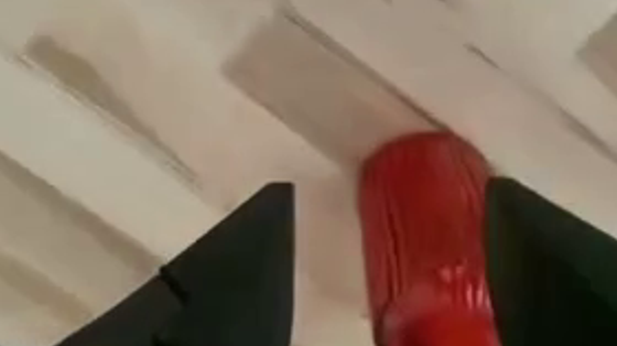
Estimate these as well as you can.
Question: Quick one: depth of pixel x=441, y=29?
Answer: The depth is 27.7 cm.

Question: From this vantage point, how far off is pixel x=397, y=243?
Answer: Estimated at 25.0 cm.

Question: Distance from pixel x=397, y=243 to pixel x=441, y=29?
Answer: Close to 8.8 cm.

